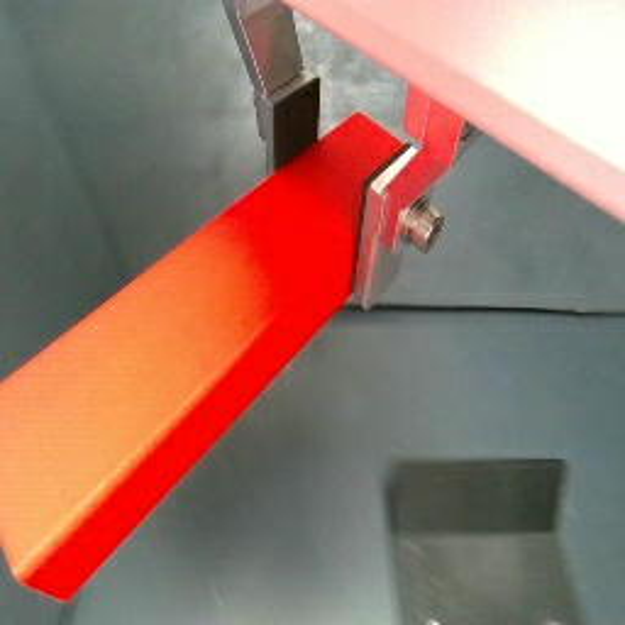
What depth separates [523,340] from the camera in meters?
0.350

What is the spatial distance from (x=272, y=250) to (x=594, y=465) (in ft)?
1.005

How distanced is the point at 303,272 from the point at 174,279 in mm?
45

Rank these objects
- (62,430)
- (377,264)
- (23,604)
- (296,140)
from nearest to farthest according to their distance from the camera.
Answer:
(62,430), (377,264), (296,140), (23,604)

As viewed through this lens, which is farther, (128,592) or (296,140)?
(128,592)

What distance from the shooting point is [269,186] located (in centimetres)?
15.8

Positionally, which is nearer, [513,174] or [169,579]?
[169,579]

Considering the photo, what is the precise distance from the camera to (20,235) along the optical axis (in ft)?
0.872

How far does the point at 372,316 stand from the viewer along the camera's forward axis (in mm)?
353

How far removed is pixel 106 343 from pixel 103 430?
2.3cm

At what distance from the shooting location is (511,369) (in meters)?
0.334

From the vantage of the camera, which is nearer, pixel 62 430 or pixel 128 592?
pixel 62 430

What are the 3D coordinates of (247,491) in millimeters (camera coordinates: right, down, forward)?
(-42, 96, 276)

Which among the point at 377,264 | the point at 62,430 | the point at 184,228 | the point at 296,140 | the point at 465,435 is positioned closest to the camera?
the point at 62,430

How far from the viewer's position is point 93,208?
321mm

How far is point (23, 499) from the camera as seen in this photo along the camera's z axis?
3.89 inches

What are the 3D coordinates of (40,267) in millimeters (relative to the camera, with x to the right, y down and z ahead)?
(-190, -26, 271)

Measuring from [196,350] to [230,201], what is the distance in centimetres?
22.5

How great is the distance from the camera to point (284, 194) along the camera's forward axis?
156 mm

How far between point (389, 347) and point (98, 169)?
273mm

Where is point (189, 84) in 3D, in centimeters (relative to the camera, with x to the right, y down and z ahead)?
(-9.6, -14.4, 31.5)

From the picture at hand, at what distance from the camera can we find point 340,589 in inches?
9.86

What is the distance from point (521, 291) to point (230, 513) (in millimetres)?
294
